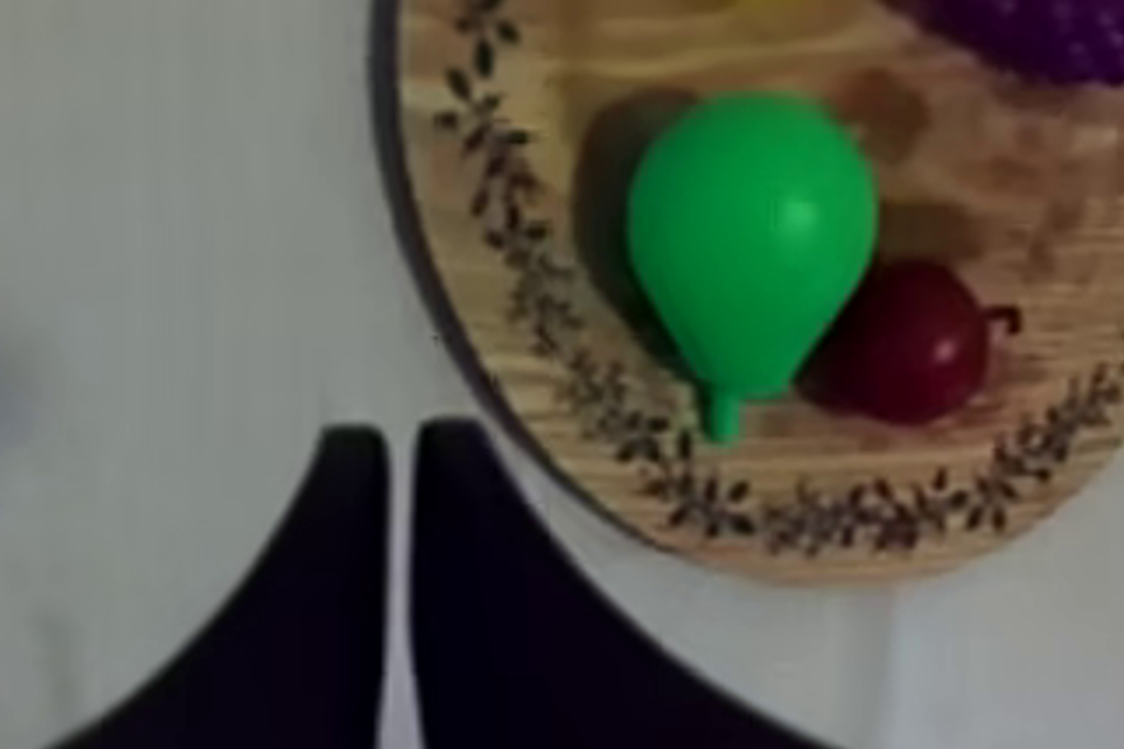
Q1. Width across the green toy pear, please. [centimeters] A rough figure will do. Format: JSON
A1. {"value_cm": 7}

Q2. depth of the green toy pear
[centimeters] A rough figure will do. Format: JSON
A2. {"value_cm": 34}

